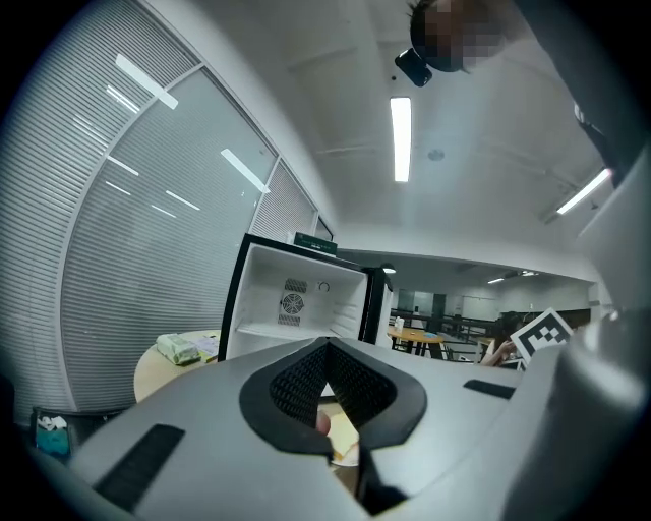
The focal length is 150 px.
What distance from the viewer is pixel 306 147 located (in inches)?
74.33

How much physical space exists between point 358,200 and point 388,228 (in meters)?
0.885

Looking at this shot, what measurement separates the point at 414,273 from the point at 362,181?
283.3cm

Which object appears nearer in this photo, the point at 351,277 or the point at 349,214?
the point at 351,277

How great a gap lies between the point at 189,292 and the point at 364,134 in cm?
268.4

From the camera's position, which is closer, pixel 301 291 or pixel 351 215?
pixel 301 291

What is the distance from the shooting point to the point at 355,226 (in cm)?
320.4

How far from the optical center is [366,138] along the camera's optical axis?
185.6cm

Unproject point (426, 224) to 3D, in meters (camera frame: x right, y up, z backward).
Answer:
(2.019, 0.744, -2.672)

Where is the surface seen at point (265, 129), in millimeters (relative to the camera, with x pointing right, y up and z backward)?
(-581, 1320, -1201)

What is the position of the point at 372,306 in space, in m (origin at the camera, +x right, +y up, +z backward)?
(0.154, -0.143, -0.468)

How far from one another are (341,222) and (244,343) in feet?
10.485

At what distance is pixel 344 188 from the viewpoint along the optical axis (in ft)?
9.523

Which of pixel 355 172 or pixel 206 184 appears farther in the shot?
pixel 355 172

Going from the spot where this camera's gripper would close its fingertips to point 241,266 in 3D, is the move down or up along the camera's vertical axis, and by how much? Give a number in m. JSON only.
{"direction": "up", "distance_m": 0.043}

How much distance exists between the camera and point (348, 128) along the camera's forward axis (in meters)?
1.766

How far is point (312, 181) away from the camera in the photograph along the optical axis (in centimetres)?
214.2

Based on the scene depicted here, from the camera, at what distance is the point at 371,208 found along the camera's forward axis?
313.3 centimetres

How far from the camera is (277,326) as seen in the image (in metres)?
0.544

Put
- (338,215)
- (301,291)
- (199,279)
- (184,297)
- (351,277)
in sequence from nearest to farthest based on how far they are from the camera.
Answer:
(351,277) → (301,291) → (184,297) → (199,279) → (338,215)

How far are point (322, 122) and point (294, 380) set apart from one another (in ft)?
8.647

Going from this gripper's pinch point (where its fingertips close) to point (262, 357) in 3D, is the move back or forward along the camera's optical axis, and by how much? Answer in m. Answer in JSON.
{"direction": "back", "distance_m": 0.034}

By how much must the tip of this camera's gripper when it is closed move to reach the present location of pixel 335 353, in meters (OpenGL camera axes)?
(-0.001, -0.008, 0.016)

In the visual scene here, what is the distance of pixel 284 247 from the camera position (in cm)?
41.6

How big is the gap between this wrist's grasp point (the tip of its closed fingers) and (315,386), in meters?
0.040

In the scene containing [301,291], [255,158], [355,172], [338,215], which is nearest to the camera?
[301,291]

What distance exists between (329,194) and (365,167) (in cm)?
81.2
